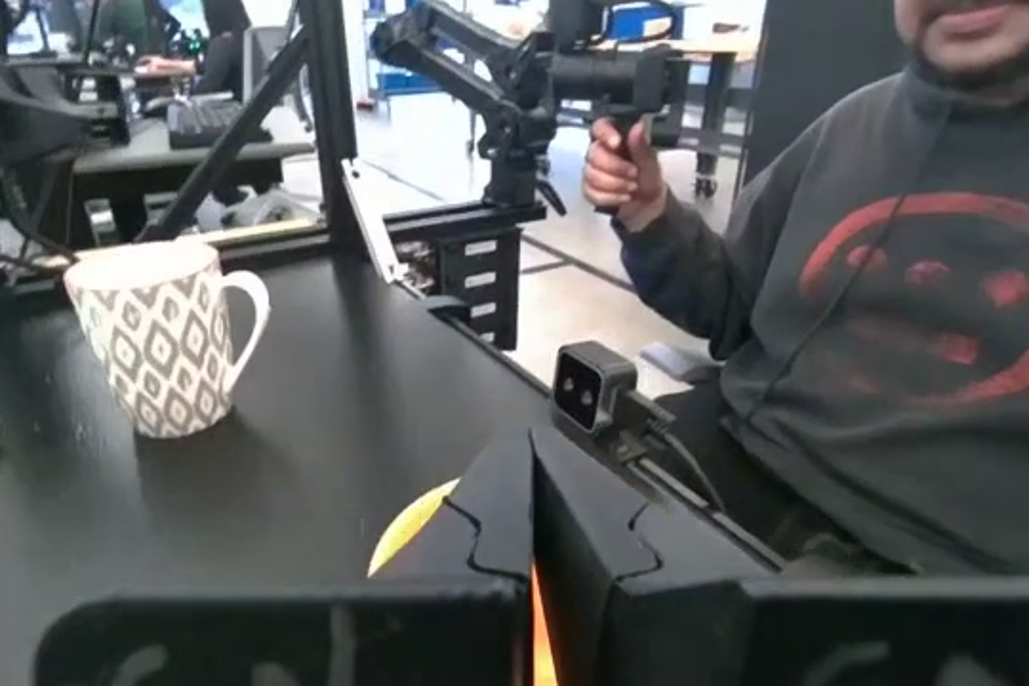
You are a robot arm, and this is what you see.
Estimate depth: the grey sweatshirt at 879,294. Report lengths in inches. Approximately 22.9 inches
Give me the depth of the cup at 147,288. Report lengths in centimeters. Approximately 33.8 centimeters
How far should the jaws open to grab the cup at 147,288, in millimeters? Approximately 103 millimeters
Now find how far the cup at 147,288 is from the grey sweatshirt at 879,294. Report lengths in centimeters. Approximately 61.7 centimeters
